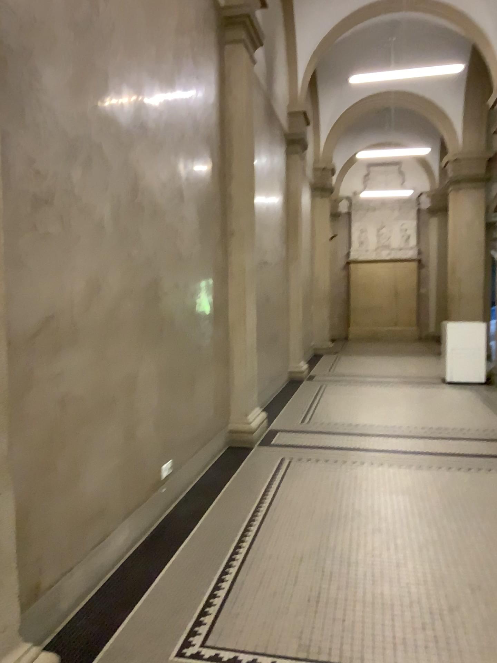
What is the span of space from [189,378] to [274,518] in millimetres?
1285

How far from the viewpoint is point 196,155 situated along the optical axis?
4.53m

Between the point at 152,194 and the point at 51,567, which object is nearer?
the point at 51,567

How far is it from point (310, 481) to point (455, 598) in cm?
174

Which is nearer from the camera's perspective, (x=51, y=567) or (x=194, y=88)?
(x=51, y=567)

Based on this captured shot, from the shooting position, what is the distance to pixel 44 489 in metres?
2.40

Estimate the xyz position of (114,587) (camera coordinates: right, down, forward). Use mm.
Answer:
(-696, 1325, 2844)

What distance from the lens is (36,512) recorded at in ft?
7.72

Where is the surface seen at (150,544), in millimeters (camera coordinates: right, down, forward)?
(-602, 1298, 3359)

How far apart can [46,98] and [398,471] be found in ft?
12.3

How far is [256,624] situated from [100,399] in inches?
52.3

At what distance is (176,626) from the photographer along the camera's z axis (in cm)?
249

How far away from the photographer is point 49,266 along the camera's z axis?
96.3 inches

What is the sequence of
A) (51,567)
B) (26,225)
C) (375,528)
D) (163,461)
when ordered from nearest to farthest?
1. (26,225)
2. (51,567)
3. (375,528)
4. (163,461)

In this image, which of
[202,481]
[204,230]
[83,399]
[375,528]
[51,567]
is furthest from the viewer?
[204,230]

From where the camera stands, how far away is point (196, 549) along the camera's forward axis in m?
3.24

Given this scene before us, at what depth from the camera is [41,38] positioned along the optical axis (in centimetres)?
236

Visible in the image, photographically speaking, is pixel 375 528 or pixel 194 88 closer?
pixel 375 528

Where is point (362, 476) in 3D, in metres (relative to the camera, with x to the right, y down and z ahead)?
(0.91, 1.18, 4.46)

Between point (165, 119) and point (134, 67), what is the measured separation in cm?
54

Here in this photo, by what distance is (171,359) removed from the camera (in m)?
3.96

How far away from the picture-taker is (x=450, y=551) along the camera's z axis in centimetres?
318

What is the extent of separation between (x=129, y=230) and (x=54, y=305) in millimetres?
915
